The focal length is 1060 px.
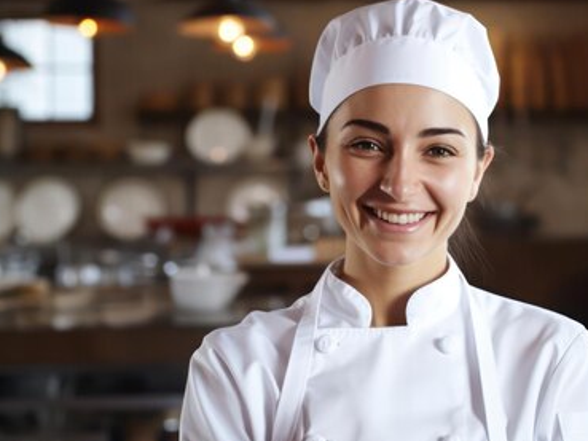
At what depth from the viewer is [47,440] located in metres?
3.06

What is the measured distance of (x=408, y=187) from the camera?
1.30 m

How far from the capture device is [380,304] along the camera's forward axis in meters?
1.44

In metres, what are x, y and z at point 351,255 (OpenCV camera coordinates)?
(0.08, 0.05, 1.45)

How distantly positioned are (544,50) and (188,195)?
2.89 meters

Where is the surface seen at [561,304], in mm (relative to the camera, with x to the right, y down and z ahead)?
(1865, 589, 7271)

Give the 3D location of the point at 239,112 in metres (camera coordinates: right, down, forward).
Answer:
(-0.39, -0.79, 7.81)

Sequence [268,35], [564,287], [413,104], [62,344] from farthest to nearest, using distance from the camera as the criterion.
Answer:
[564,287], [268,35], [62,344], [413,104]

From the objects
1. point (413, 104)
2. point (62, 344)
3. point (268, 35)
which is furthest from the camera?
point (268, 35)

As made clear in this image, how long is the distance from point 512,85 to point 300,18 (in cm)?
167

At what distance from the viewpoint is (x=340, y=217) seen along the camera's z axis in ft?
4.54

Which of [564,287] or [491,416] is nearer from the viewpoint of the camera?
[491,416]

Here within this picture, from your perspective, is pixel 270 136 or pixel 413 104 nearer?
pixel 413 104

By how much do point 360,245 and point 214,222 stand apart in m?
3.96

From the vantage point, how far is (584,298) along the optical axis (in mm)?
7237

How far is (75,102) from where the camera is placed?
8.15 metres

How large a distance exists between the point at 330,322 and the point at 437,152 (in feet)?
0.91

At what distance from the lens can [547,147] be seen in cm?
804

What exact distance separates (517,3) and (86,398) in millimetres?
5899

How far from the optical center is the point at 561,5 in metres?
8.01

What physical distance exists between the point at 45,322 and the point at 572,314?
4925 millimetres

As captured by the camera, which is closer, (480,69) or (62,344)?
(480,69)

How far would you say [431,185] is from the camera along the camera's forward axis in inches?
52.1
